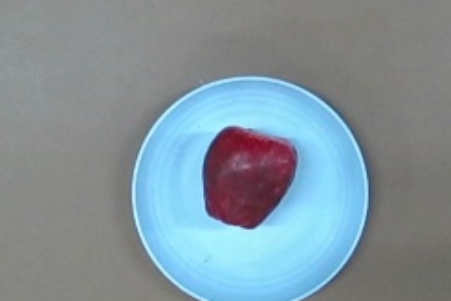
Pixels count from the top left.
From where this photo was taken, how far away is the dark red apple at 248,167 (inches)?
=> I'd say 21.7 inches.
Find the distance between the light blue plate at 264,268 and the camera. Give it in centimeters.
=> Roughly 62.0 centimeters.
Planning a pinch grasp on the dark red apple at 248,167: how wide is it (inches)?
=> I'd put it at 2.6 inches.
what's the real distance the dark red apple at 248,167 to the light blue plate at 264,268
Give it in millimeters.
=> My estimate is 113 millimeters.
